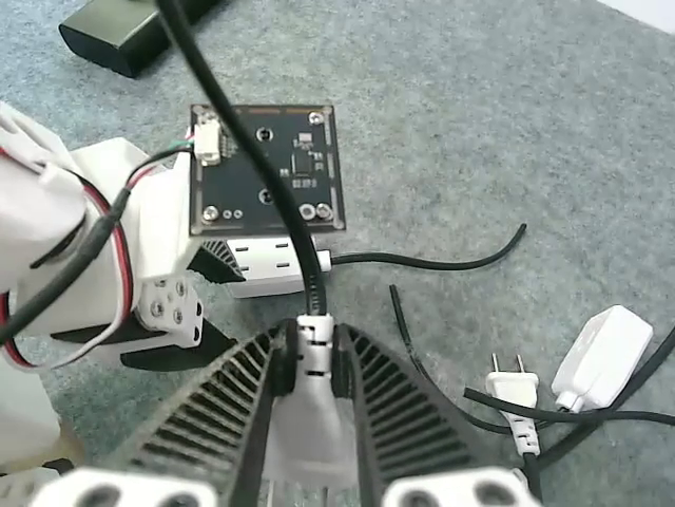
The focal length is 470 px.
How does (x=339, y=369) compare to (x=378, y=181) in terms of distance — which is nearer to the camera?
(x=339, y=369)

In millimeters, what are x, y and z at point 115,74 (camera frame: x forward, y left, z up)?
(357, 174, 134)

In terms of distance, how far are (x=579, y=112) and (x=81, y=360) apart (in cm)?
35.3

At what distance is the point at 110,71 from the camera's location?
0.359m

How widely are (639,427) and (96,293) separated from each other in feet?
0.812

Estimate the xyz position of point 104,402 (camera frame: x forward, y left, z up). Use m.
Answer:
(0.238, 0.121, -0.074)

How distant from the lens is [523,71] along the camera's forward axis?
0.361 m

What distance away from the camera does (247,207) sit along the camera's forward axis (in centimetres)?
12.8

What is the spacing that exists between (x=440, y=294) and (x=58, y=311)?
0.187 metres

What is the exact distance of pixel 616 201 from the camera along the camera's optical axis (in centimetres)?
30.1

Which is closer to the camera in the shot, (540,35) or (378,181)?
(378,181)

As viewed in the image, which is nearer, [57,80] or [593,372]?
[593,372]

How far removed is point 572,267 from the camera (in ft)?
0.911

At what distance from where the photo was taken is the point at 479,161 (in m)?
0.317

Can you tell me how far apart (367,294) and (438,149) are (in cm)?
11.9

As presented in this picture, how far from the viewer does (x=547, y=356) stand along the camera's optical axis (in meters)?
0.251

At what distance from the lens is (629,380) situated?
243 mm
